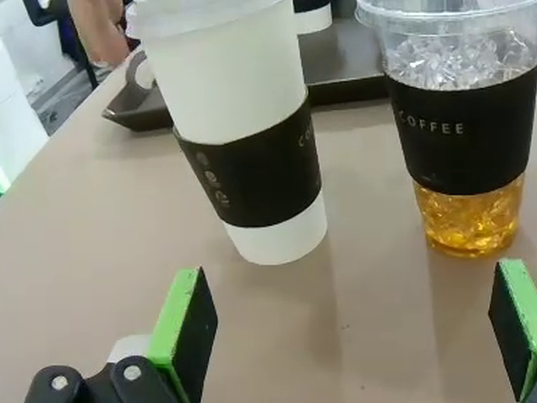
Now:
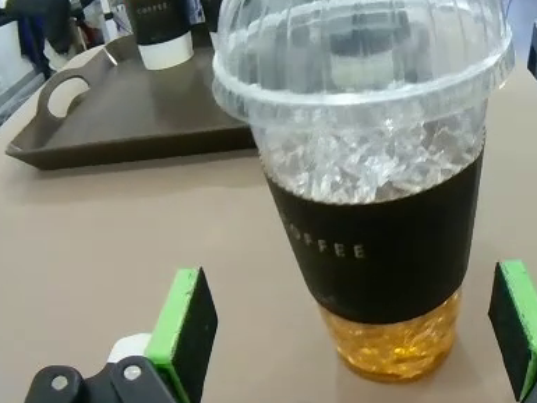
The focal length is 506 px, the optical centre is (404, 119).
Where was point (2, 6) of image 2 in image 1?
[44, 6]
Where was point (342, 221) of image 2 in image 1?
[448, 104]
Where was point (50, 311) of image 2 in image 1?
[166, 235]
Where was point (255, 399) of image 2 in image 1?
[361, 280]
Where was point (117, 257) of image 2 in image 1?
hidden
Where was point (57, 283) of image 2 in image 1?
[170, 214]
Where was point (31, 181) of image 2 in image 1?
[125, 142]
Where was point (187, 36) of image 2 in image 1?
hidden
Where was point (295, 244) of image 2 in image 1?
[407, 133]
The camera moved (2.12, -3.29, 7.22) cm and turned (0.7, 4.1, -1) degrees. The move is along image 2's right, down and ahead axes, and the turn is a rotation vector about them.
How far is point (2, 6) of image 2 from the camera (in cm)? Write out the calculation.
Same point in image 1: (44, 6)
Lens distortion: too large to triangulate
Depth by eye ≈ 217.0 cm
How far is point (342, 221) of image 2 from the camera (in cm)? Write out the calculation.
Same point in image 1: (448, 104)
Lens distortion: small
Without the rotation = (448, 104) rotated by (-0.7, -4.1, 1) degrees = (412, 111)
Disparity in y = 111 - 221 = -110 px
Pixels from centre = 111 - 119 = -8 px
Depth = (focal length × move down - pixels from centre × move ahead) / disparity = (506 × (-3.29) - (-8) × 7.22) / (-110) = (-1664.74 - (-57.76)) / (-110) = -1606.98 / (-110) = 14.6 cm
